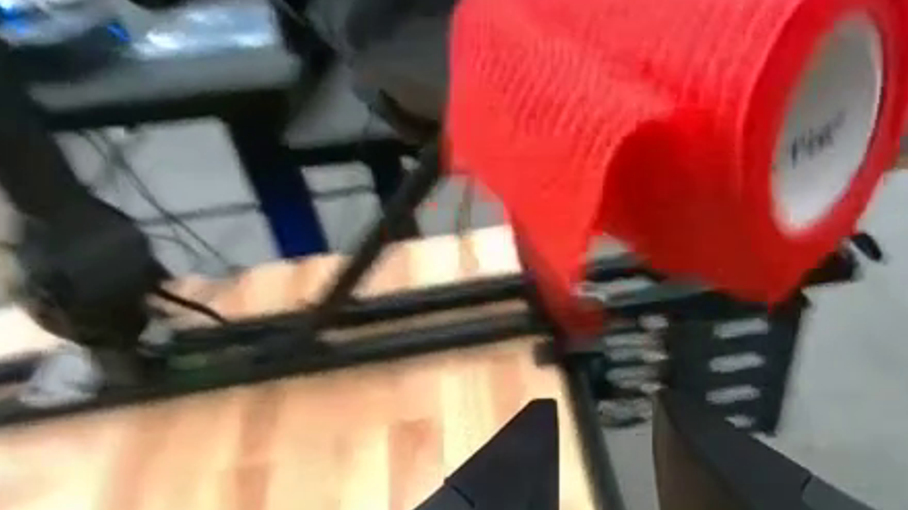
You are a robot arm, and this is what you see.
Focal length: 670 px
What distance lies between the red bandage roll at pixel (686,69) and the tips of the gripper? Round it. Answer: roughly 6 cm
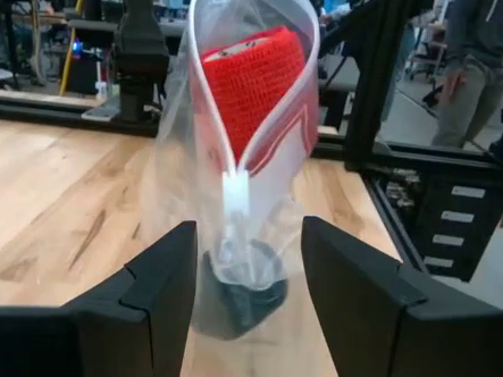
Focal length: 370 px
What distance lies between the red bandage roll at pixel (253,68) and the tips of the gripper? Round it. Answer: roughly 6 cm
